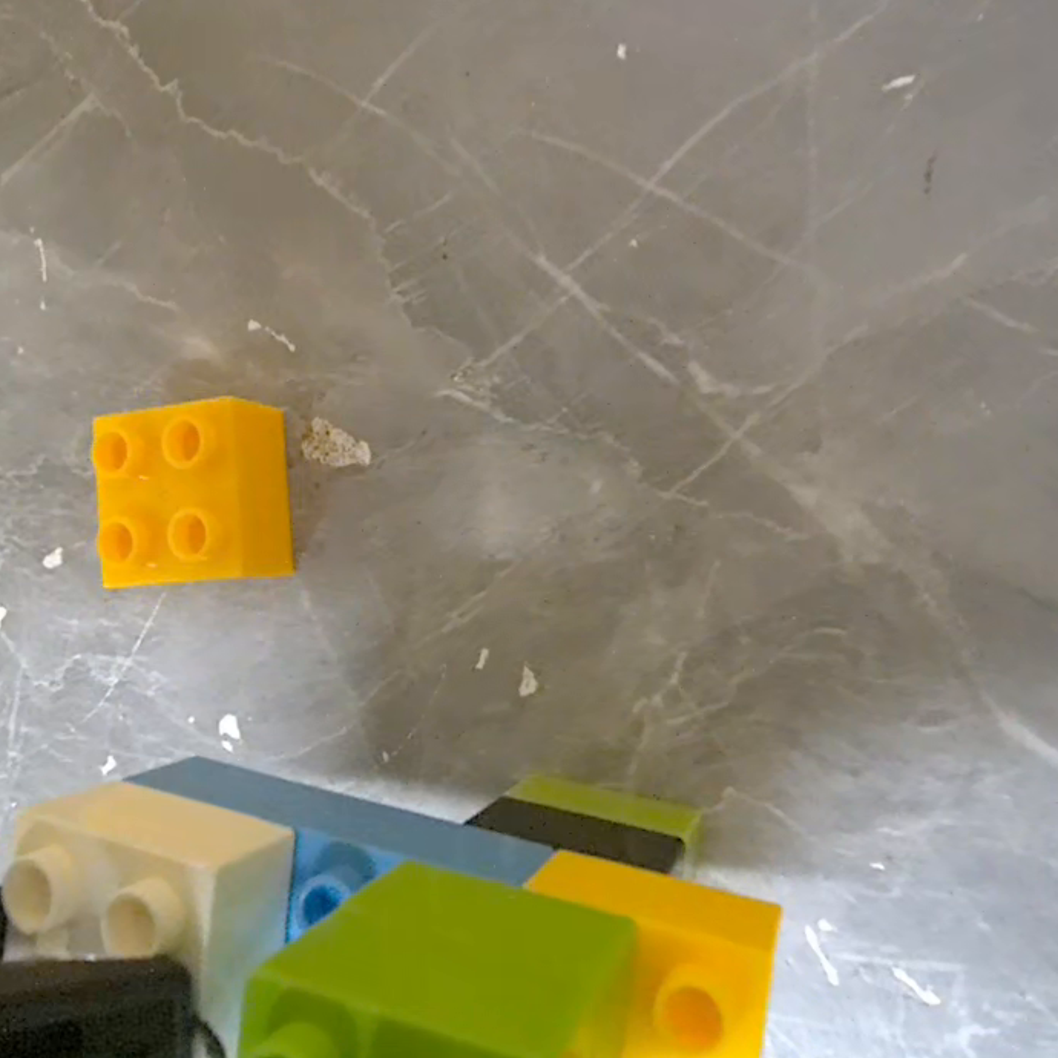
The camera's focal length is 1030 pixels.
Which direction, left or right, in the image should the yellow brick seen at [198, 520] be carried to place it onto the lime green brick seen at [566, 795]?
right
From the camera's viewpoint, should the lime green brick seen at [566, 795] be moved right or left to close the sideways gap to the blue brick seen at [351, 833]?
left
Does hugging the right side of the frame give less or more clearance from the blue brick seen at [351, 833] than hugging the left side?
more
